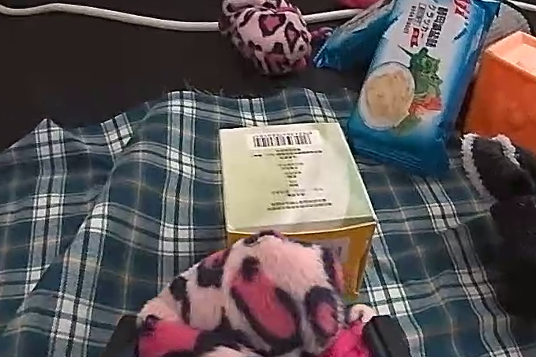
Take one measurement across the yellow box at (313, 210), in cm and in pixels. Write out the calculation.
Actual span ≈ 4.5 cm
Edge pixels: (224, 220), (371, 205)
Span in pixels = sqrt((371 - 224)^2 + (220 - 205)^2) = 148 px
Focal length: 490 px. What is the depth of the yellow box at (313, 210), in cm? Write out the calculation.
Distance = focal length * actual span / span in pixels = 490 * 4.5 / 148 = 14.9 cm
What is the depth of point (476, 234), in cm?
19.3
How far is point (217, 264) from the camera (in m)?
0.11
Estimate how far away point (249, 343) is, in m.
0.10
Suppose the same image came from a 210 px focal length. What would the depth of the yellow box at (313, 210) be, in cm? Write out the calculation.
Distance = focal length * actual span / span in pixels = 210 * 4.5 / 148 = 6.4 cm
